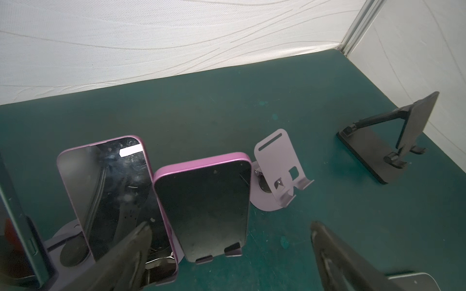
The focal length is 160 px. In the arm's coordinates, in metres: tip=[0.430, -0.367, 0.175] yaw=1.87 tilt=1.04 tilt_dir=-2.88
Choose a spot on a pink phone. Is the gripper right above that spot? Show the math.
Pink phone: at (201, 209)
Going straight down, the gripper lands at: (222, 242)
Error right in the picture ≈ -0.019 m
Error up in the picture ≈ 0.020 m
Picture right, in the arm's axes = (cos(yaw), sin(yaw)) = (cos(1.87), sin(1.87)) = (-0.295, 0.956)
Picture up, in the arm's axes = (-sin(yaw), cos(yaw)) = (-0.956, -0.295)
Move = error right × picture right + error up × picture up = -0.019 × (-0.295, 0.956) + 0.020 × (-0.956, -0.295) = (-0.014, -0.024) m
Goal = tip + move = (0.430, -0.367) + (-0.014, -0.024) = (0.416, -0.391) m
Length of the move = √((-0.014)² + (-0.024)²) = 0.028 m
Lined up (within 0.02 m)? 0.028 ≥ 0.02, so no
